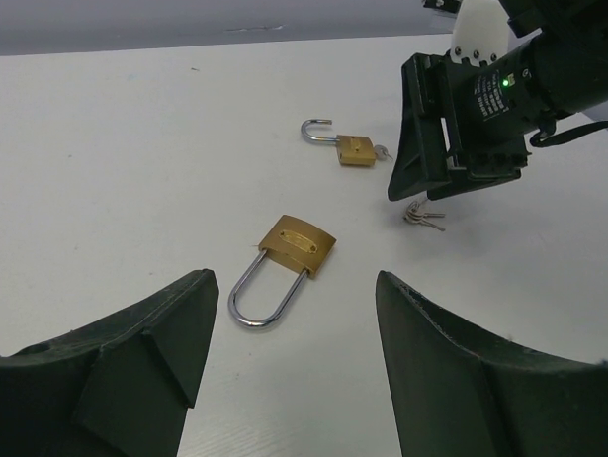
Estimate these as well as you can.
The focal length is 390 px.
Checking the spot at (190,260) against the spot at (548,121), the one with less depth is the spot at (548,121).
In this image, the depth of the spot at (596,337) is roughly 33.7 centimeters.
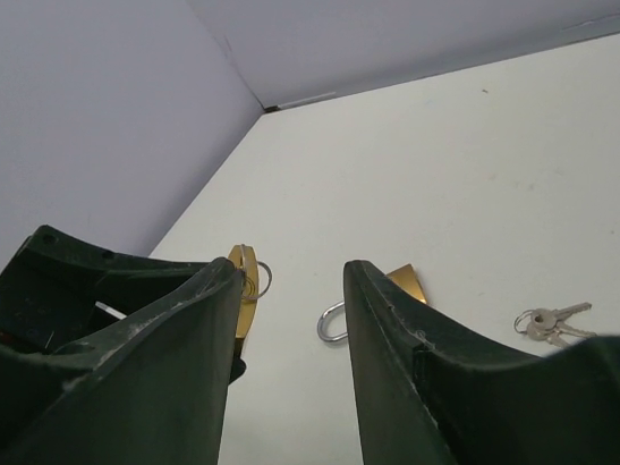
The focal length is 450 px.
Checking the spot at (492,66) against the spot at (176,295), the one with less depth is the spot at (176,295).
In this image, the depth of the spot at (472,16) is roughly 65.7 centimeters.
